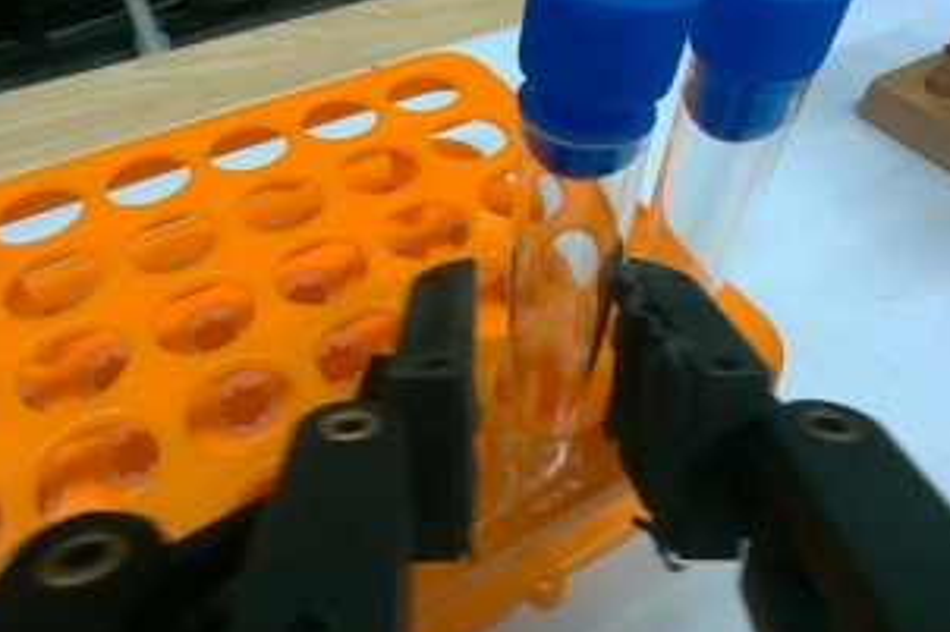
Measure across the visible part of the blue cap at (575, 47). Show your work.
True size ≈ 1.4 cm
Edges: (523, 30), (672, 80)
Size in pixels = sqrt((672 - 523)^2 + (80 - 30)^2) = 157 px
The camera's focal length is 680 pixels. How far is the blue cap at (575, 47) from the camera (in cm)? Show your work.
Distance = focal length * true size / size in pixels = 680 * 1.4 / 157 = 6.1 cm
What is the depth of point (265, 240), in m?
0.136
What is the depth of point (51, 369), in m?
0.116
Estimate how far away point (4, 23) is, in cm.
127.3
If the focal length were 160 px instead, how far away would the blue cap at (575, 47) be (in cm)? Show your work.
Distance = focal length * true size / size in pixels = 160 * 1.4 / 157 = 1.4 cm
